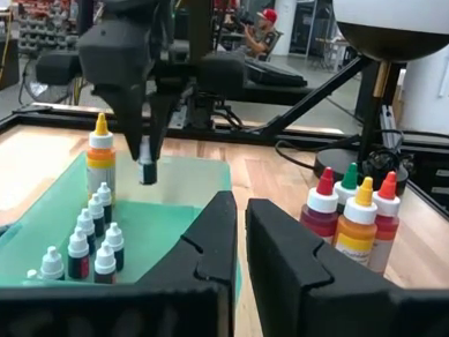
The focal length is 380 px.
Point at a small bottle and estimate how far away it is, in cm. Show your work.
Position in the image: (354, 231)
Edges: (343, 215), (374, 222)
Size in pixels = sqrt((374 - 343)^2 + (222 - 215)^2) = 32 px
Real size ≈ 3.1 cm
Distance = focal length * real size / size in pixels = 380 * 3.1 / 32 = 36.8 cm
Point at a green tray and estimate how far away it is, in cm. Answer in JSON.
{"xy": [157, 209], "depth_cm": 57.6}
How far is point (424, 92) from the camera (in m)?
3.594
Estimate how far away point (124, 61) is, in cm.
31.1
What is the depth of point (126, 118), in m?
0.365
